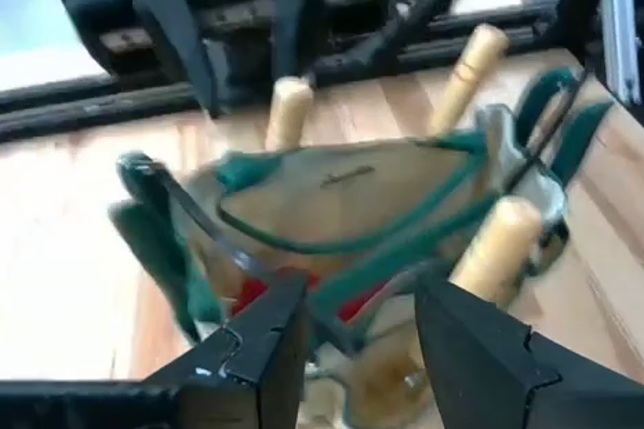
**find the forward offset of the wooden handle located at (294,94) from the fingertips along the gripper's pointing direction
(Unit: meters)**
0.120 m

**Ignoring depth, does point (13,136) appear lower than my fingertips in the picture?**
no

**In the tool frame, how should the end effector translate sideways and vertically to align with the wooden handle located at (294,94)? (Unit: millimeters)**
left: 24 mm, then up: 40 mm

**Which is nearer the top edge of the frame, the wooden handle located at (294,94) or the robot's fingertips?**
the wooden handle located at (294,94)

